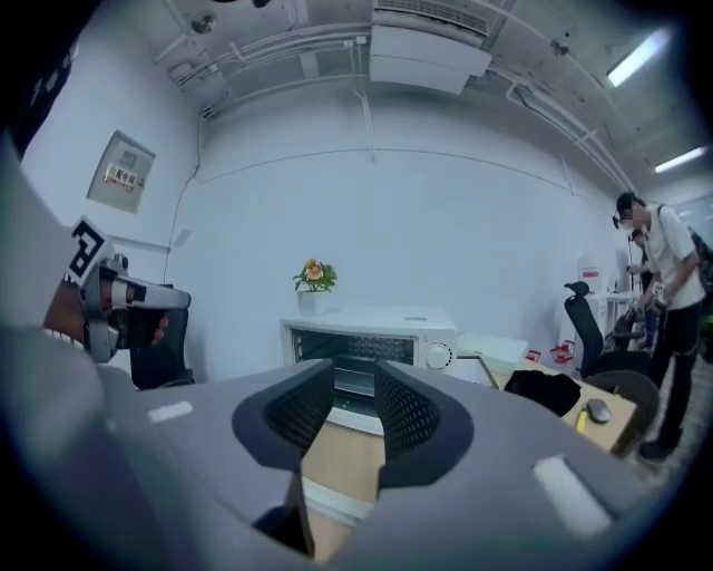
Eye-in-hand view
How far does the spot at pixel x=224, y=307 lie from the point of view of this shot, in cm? approx. 111.3cm
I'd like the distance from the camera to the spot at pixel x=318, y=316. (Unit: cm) approx. 42.9cm
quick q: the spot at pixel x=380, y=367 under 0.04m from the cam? no
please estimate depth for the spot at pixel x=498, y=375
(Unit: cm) approx. 45.3cm
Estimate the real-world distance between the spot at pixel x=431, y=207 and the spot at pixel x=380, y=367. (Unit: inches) approx. 48.8in
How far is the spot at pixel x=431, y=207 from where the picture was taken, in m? approx. 1.078m
